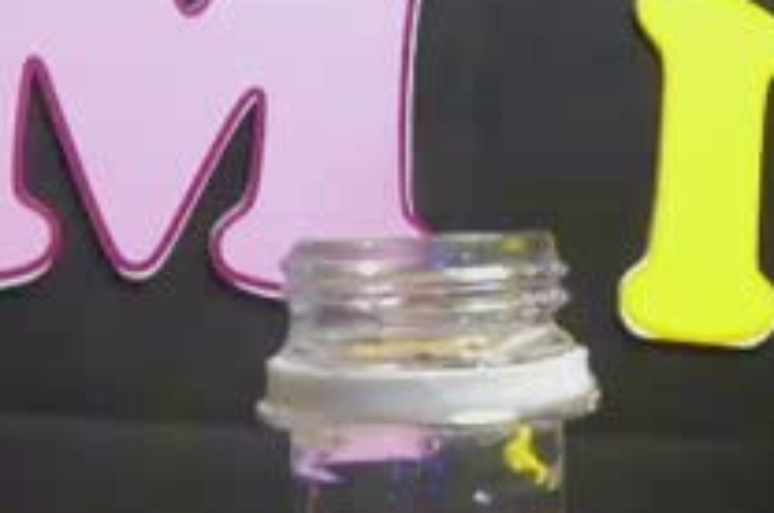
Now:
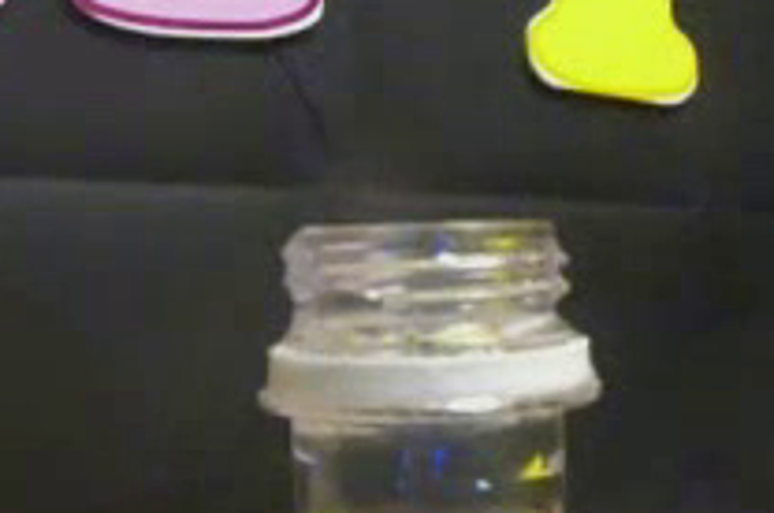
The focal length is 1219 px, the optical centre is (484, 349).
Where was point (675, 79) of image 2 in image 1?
[753, 324]
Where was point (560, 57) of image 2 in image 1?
[648, 309]
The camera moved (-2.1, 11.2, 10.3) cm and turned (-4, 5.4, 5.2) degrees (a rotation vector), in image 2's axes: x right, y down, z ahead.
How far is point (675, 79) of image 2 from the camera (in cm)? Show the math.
Match in image 1: (753, 324)
Lens distortion: too large to triangulate
Depth by eye ≈ 83.8 cm
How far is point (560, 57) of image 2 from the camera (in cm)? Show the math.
Match in image 1: (648, 309)
Lens distortion: too large to triangulate
Depth by eye ≈ 76.2 cm
